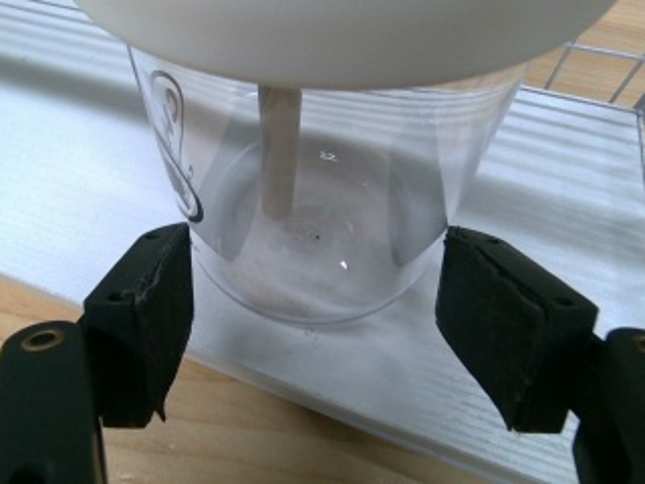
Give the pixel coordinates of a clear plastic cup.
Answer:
(307,202)

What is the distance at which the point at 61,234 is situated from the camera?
0.447ft

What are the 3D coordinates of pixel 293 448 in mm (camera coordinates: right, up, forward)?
(-8, -57, 120)

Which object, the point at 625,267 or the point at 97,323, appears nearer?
the point at 97,323

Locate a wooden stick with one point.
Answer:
(277, 152)

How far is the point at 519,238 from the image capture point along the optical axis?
0.478 ft

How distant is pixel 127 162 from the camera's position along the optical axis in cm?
15.5

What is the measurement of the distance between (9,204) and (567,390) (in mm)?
167

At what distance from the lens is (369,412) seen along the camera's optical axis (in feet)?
0.368

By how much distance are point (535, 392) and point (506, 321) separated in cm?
1.2

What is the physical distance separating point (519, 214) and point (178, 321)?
4.61 inches

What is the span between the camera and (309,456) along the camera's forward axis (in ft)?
0.393

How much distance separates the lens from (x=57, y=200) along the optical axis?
144 millimetres

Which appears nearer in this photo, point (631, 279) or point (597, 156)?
point (631, 279)

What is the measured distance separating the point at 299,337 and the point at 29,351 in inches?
2.90

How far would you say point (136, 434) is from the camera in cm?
11.9

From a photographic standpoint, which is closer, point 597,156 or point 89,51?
point 597,156

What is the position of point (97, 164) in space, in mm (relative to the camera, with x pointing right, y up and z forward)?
(-83, 29, 154)

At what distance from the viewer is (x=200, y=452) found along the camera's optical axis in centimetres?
11.8
